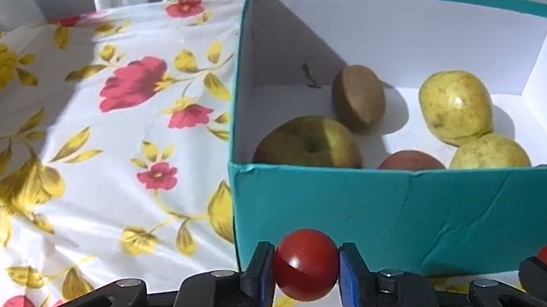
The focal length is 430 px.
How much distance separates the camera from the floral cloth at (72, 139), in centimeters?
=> 33.1 cm
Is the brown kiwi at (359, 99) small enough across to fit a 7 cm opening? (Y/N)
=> Y
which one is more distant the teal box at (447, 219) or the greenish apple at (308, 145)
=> The greenish apple
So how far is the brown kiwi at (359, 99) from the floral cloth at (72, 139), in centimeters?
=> 24.2 cm
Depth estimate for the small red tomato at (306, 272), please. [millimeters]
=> 134 mm
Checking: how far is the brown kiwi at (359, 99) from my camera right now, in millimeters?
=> 333 mm
